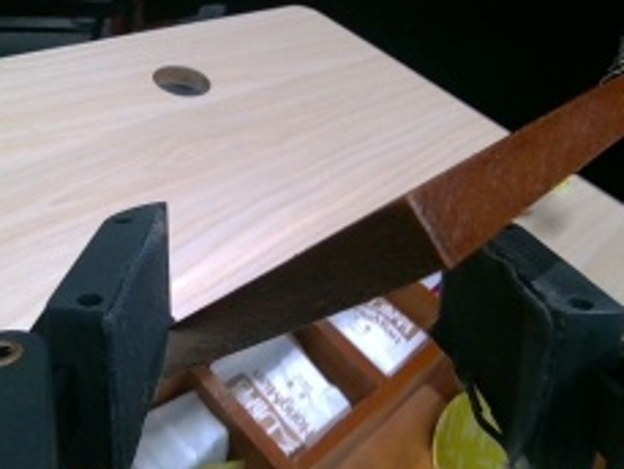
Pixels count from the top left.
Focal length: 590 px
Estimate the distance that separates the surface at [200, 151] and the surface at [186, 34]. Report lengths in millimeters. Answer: 187 mm
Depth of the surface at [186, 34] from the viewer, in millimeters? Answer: 559 mm
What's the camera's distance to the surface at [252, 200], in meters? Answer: 0.410 m
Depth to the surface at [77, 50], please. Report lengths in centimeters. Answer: 48.4 cm
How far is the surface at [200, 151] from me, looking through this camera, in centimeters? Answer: 43.2 cm
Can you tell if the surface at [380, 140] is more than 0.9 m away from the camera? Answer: Nope
